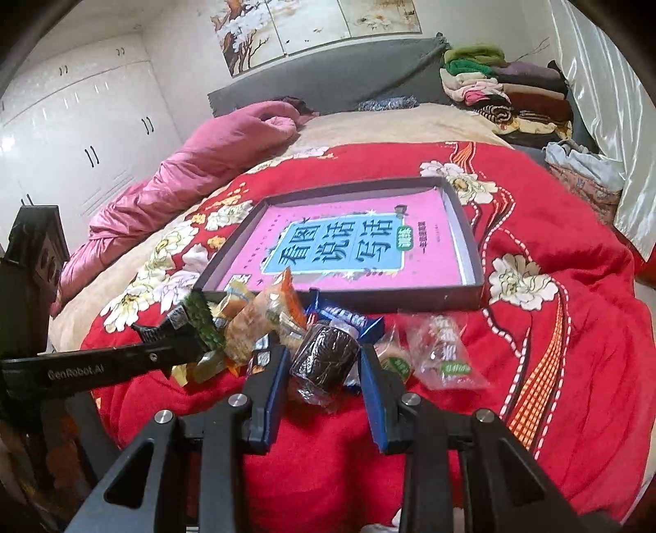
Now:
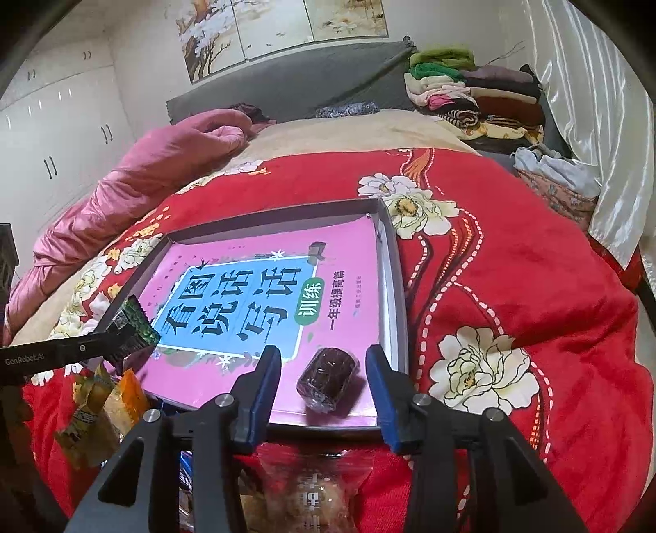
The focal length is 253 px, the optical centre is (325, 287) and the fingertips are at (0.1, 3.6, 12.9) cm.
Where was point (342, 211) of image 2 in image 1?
[416, 184]
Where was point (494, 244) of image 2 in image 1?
[523, 209]
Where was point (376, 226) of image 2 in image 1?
[442, 195]
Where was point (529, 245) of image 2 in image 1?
[547, 211]
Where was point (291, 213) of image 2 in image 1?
[377, 184]
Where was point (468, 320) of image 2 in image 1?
[509, 248]
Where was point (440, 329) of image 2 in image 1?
[492, 253]
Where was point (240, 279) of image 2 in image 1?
[345, 227]
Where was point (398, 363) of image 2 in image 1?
[473, 269]
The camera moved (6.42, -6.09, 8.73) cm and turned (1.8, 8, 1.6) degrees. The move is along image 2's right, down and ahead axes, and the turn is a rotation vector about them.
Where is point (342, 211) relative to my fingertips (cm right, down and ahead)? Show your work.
Match in image 1: (416, 184)
Lens distortion: too large to triangulate
Depth ~ 27.0 cm
Right of the camera ~ 1.9 cm
Down from the camera ~ -8.3 cm
From the fingertips = (right, down, depth) - fingertips = (1.9, -8.3, 27.0) - (0.1, 3.6, 12.9) = (1.8, -11.9, 14.1) cm
Would the fingertips close on that exact spot? no
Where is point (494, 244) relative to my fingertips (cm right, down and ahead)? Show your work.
Match in image 1: (523, 209)
Lens distortion: too large to triangulate
Depth ~ 18.8 cm
Right of the camera ~ 15.3 cm
Down from the camera ~ -3.8 cm
From the fingertips = (right, down, depth) - fingertips = (15.3, -3.8, 18.8) - (0.1, 3.6, 12.9) = (15.2, -7.4, 5.9) cm
Would the fingertips close on that exact spot? no
